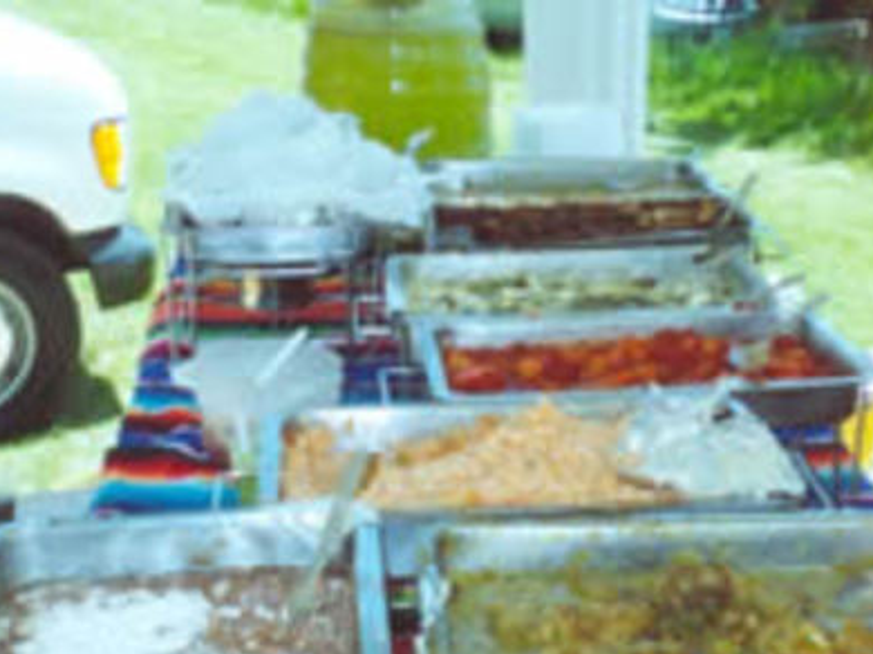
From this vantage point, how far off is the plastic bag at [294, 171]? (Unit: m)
2.73
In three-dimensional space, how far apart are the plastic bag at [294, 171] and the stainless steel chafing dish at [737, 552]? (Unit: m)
1.01
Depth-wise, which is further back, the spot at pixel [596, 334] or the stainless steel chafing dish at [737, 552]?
spot at pixel [596, 334]
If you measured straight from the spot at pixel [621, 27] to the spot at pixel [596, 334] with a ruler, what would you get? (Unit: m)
1.21
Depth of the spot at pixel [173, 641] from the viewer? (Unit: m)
1.77
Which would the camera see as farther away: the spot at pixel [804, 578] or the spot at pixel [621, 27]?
spot at pixel [621, 27]
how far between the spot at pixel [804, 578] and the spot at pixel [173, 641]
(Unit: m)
0.55
